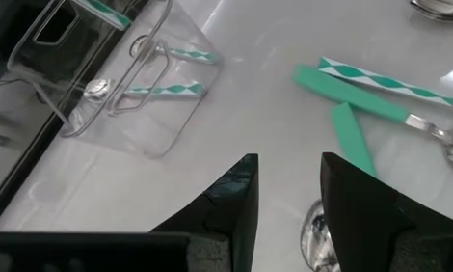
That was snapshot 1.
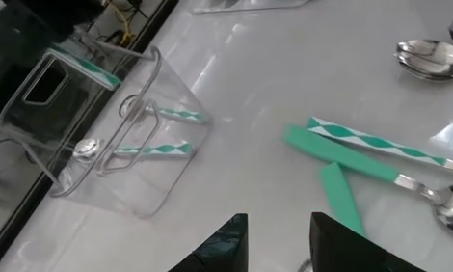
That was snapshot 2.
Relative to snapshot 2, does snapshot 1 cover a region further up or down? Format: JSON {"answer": "down"}
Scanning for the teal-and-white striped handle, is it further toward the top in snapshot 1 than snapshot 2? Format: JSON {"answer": "yes"}
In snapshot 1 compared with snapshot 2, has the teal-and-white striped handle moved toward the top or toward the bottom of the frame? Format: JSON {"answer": "toward the top"}
